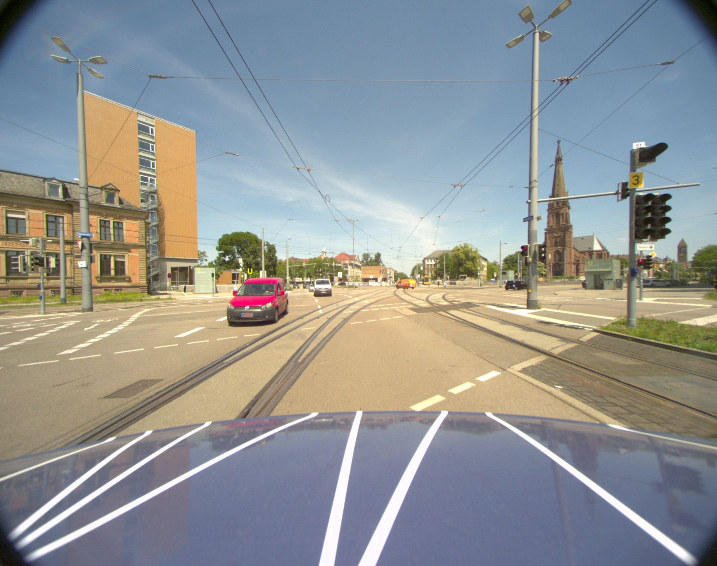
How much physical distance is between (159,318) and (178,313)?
5.33 feet

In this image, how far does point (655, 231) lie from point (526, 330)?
3877 mm

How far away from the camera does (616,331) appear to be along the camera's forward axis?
23.5 feet

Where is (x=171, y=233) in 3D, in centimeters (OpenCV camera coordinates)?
(-4255, -1187, 5674)

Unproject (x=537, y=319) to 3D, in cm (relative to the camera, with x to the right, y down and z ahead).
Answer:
(701, 133, 995)

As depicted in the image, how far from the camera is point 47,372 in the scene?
5.15 m

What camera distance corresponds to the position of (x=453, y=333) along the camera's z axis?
779 cm

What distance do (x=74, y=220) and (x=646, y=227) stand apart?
4517 cm

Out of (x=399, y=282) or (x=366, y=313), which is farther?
(x=399, y=282)

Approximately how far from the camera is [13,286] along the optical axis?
2574 centimetres

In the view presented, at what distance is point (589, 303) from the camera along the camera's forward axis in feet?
57.1

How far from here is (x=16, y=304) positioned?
72.8ft

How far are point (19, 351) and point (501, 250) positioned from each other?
184 feet

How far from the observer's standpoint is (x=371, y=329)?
8796 mm

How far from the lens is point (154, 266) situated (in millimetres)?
54892

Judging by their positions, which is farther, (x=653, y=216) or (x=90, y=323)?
(x=90, y=323)

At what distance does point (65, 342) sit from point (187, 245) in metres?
61.1

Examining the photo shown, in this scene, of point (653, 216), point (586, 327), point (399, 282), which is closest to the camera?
point (653, 216)

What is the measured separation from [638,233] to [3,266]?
46693 millimetres

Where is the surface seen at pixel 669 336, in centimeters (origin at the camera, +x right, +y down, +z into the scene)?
(768, 125, 625)

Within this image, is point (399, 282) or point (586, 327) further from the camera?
point (399, 282)

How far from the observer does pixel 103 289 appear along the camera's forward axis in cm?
2964

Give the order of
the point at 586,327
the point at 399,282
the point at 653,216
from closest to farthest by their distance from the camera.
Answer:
the point at 653,216 < the point at 586,327 < the point at 399,282
